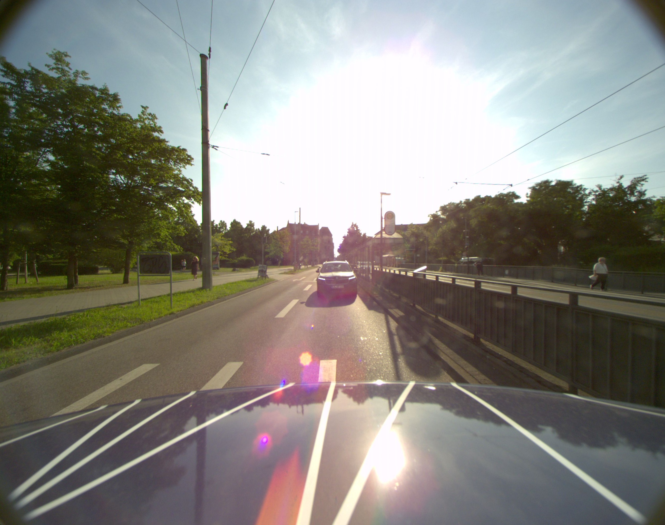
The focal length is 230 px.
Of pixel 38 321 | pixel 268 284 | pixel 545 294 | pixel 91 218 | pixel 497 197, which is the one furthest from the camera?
pixel 497 197

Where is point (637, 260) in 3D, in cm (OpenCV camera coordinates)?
(2440, -41, 1879)

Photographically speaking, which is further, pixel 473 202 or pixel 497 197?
pixel 473 202

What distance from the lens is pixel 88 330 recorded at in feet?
17.3

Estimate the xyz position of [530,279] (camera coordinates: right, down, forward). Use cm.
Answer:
(1399, 99, 1660)

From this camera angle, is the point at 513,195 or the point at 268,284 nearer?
the point at 268,284

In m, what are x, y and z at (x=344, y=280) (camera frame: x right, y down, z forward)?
(0.47, 0.66, 10.02)

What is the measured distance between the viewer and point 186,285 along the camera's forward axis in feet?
46.6

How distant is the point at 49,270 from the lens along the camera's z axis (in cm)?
2458

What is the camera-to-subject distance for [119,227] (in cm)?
1154

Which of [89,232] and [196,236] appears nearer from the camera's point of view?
[89,232]

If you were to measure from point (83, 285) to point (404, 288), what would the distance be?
1951 centimetres

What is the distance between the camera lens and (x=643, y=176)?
2976 cm

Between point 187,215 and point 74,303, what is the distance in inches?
327

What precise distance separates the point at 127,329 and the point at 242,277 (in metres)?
16.0

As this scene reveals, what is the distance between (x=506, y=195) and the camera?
103 ft

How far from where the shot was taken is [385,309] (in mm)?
7212

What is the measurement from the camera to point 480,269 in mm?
21379

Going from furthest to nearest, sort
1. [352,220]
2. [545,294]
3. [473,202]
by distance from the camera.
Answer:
[473,202], [352,220], [545,294]

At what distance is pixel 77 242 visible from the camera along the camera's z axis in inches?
431

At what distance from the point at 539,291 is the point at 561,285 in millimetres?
2758

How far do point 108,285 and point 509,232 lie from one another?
41.5 m

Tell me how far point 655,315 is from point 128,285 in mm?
23017
